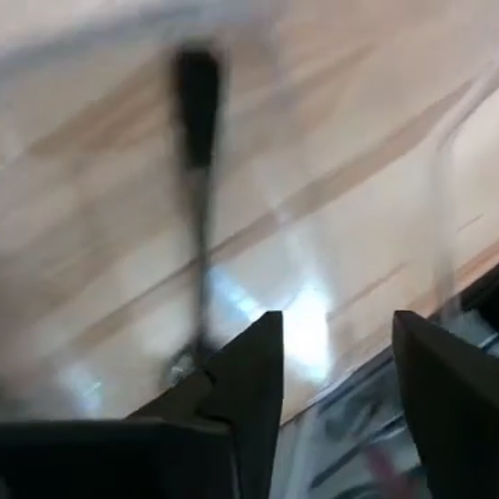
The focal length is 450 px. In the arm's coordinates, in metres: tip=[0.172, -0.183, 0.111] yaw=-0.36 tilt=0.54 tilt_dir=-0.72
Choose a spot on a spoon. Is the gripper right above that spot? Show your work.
Spoon: at (197, 208)
Going straight down, the gripper lands at: (192, 181)
Error right in the image ≈ 0.000 m
Error up in the image ≈ -0.013 m
Image right, in the arm's axes = (cos(yaw), sin(yaw)) = (cos(-0.36), sin(-0.36)) = (0.936, -0.352)
Image up, in the arm's axes = (-sin(yaw), cos(yaw)) = (0.352, 0.936)
Move = error right * image right + error up * image up = 0.000 * (0.936, -0.352) + (-0.013) * (0.352, 0.936) = (-0.005, -0.012) m
New position = tip + move = (0.172, -0.183) + (-0.005, -0.012) = (0.167, -0.195) m
Length of the move = sqrt((-0.005)^2 + (-0.012)^2) = 0.013 m
Lined up (within 0.02 m)? 0.013 < 0.02, so yes
